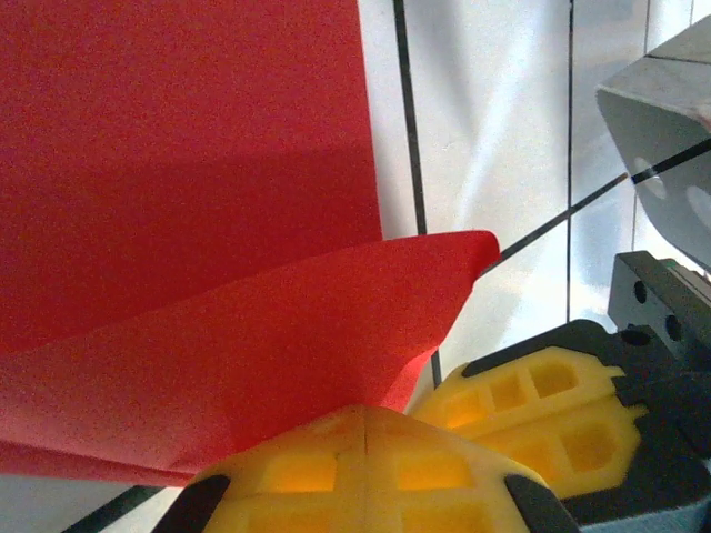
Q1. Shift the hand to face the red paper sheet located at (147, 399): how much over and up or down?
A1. left by 34mm, up by 22mm

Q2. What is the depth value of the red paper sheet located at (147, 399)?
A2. 70mm

